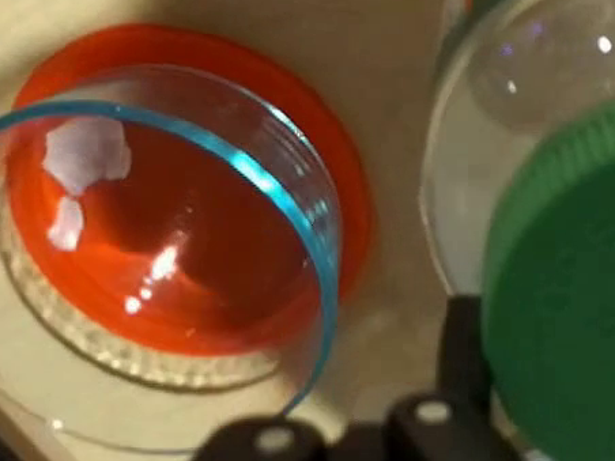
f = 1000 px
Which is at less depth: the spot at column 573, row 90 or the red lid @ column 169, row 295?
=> The spot at column 573, row 90 is closest.
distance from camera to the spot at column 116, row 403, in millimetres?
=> The spot at column 116, row 403 sits about 489 mm away.
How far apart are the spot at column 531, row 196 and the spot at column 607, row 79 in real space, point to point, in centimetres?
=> The distance is about 3.1 cm.
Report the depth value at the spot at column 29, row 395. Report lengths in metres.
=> Around 0.497 m.
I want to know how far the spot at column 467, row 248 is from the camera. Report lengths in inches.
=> Looks like 6.4 in.
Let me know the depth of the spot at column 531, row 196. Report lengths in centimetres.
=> That's 12.5 cm.
